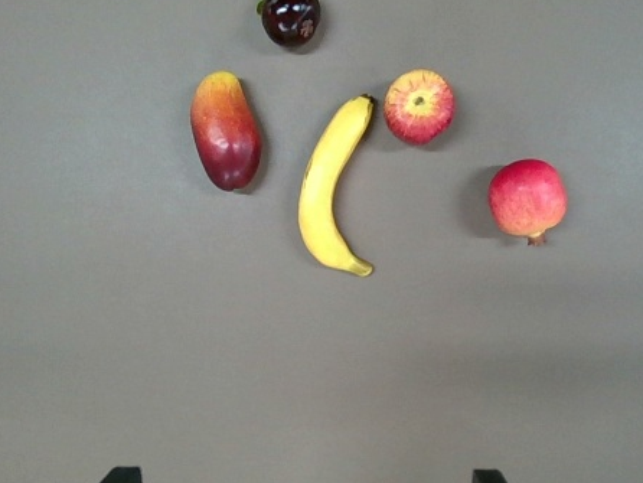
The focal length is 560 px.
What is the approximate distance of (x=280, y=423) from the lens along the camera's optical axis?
2.158 feet

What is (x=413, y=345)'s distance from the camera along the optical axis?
634 millimetres

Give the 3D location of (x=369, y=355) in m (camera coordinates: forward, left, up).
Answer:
(0.641, -0.056, -0.133)

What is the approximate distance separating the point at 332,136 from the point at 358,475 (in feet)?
1.302

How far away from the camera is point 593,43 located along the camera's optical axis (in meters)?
0.592

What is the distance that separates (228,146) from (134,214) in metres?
0.155

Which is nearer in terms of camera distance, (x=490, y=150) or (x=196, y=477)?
(x=490, y=150)

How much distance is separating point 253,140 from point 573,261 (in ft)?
1.220

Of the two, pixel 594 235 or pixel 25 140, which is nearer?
pixel 594 235

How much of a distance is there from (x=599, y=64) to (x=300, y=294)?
40.6cm

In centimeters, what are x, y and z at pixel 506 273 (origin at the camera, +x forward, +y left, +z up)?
(61.7, -20.7, -3.6)

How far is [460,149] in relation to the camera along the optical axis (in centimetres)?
61.3

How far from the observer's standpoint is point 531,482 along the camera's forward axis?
2.075 feet

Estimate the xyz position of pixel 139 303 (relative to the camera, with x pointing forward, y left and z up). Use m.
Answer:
(0.663, 0.215, -0.074)

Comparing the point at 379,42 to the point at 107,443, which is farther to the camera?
the point at 107,443

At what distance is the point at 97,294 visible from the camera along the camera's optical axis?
0.668 m

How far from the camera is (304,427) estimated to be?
2.149ft

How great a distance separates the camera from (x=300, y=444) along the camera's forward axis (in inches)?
25.87

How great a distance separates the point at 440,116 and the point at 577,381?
339 millimetres

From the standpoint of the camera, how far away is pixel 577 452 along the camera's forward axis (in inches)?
24.57

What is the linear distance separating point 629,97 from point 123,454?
0.715 m
